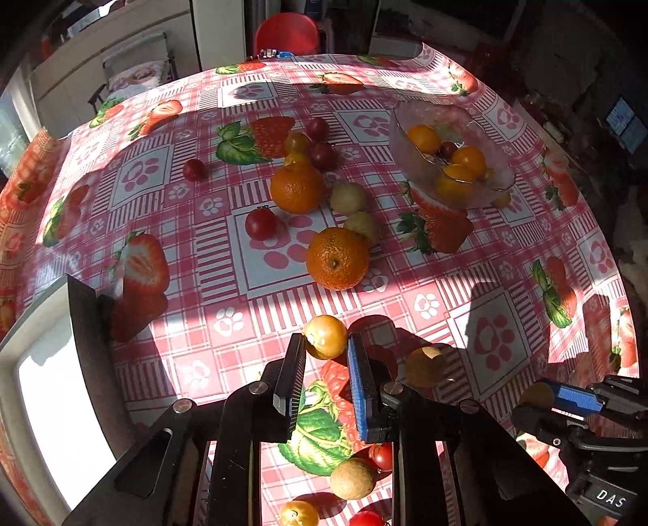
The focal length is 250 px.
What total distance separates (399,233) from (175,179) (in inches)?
7.86

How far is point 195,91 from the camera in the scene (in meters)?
0.251

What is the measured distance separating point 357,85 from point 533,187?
0.282 meters

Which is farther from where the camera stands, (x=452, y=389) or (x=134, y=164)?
(x=134, y=164)

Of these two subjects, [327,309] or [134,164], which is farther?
[134,164]

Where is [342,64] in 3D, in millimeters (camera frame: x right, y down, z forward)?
(27, -359, 312)

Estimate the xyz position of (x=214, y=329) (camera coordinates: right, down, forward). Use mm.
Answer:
(-70, 33, 142)

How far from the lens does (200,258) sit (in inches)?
6.26

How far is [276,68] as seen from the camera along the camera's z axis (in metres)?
0.287

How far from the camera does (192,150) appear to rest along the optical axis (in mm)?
200

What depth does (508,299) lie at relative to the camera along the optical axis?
171 millimetres

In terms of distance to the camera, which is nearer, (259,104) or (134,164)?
(134,164)

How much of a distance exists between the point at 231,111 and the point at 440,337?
0.309 m

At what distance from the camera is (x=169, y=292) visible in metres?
0.147

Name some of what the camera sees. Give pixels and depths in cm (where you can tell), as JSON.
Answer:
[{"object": "glass bowl", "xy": [421, 170]}, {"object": "yellow cherry tomato", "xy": [325, 337], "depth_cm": 11.2}, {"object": "red chair", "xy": [285, 34]}]

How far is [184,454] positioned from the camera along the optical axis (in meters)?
0.046

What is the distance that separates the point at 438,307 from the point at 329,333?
0.092 metres

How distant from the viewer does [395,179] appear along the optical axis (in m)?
0.206
